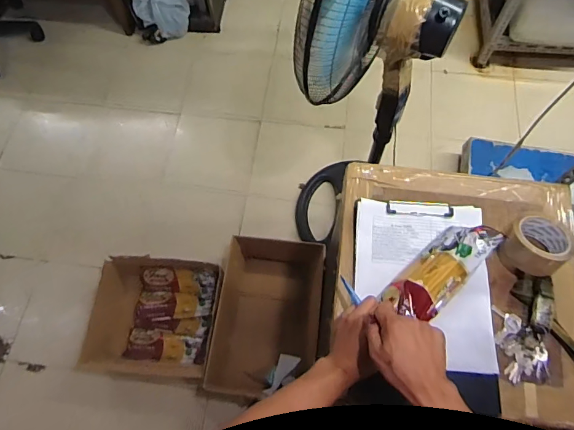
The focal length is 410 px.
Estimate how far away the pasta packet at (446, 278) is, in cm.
66.5
